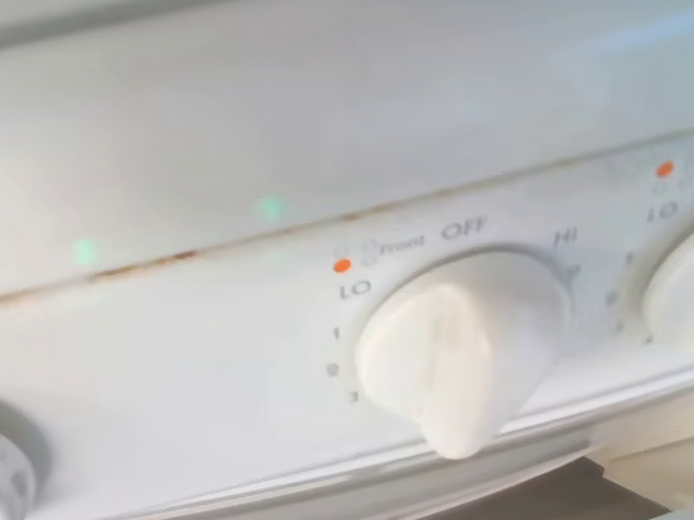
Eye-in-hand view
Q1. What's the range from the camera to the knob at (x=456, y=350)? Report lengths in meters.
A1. About 0.186 meters.

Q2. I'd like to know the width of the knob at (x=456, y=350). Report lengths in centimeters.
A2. About 3.7 centimeters.

